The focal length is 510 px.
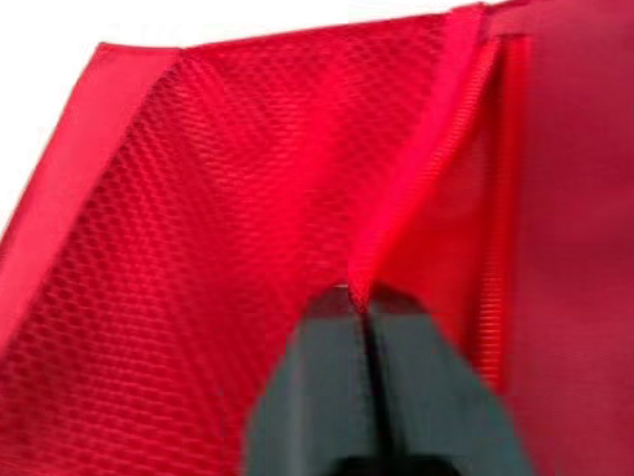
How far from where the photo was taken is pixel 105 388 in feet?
0.380

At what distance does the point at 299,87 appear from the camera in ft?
0.484

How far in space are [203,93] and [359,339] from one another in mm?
112

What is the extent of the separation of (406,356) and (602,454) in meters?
0.047

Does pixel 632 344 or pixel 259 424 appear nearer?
pixel 259 424

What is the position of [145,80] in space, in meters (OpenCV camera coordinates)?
(-0.055, -0.050, 0.163)

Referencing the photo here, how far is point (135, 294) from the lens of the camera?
0.420ft

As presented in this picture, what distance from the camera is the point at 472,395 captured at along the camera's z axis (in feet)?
0.206

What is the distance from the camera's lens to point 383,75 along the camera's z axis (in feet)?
0.451

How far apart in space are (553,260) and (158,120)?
0.115m

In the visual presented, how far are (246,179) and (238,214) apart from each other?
0.011 meters

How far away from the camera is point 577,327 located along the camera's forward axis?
3.83 inches

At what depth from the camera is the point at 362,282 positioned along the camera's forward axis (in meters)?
0.100

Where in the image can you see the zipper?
(430, 162)

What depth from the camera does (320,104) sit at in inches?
5.55

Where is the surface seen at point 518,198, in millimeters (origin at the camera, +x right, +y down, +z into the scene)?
(44, -8, 111)

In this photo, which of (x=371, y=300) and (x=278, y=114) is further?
(x=278, y=114)

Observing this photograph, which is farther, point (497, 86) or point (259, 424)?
point (497, 86)
